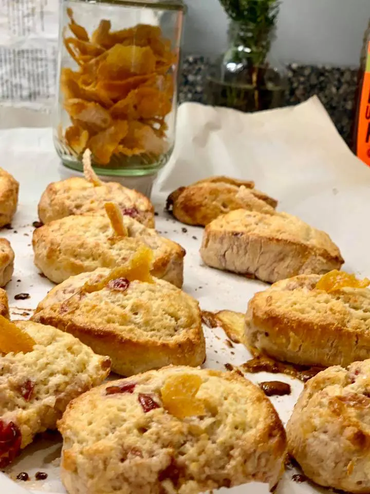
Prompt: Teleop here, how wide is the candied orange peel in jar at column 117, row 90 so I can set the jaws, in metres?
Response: 0.075 m

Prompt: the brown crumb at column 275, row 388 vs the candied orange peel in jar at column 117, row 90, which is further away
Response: the candied orange peel in jar

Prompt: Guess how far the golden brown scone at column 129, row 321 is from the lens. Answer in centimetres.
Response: 50.9 cm

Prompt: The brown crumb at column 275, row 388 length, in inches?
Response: 0.6 in

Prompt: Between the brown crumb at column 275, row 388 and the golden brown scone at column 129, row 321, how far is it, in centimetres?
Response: 8.2 cm

